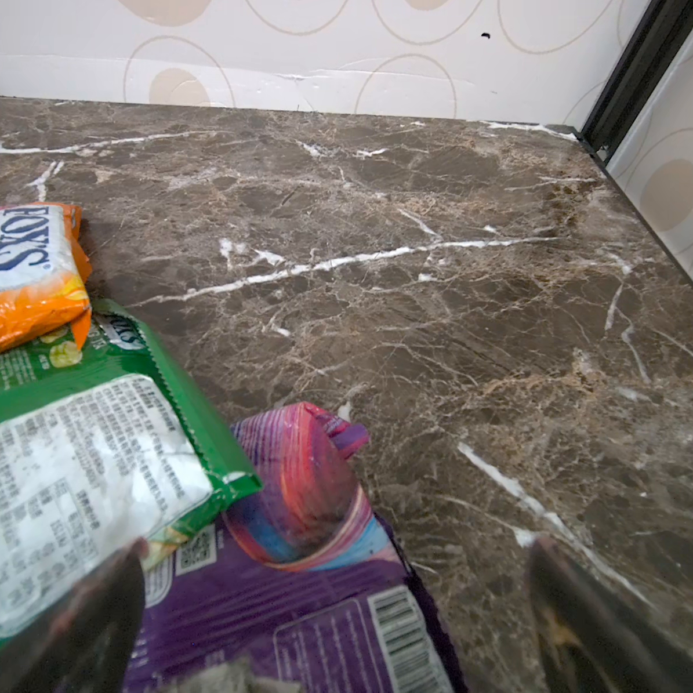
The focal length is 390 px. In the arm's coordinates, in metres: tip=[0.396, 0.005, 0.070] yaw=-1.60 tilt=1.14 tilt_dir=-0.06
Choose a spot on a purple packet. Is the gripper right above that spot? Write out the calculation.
Purple packet: at (291, 618)
Where the gripper would land: (326, 581)
Error right in the picture ≈ -0.010 m
Error up in the picture ≈ -0.008 m
Picture right, in the arm's axes = (cos(yaw), sin(yaw)) = (cos(-1.60), sin(-1.60)) = (-0.029, -1.000)
Picture up, in the arm's axes = (-sin(yaw), cos(yaw)) = (1.000, -0.029)
Move = error right · picture right + error up · picture up = -0.010 · (-0.029, -1.000) + (-0.008) · (1.000, -0.029) = (-0.008, 0.010) m
New position = tip + move = (0.396, 0.005) + (-0.008, 0.010) = (0.388, 0.015) m
Length of the move = √((-0.008)² + 0.010²) = 0.013 m
Lined up (within 0.02 m)? 0.013 < 0.02, so yes
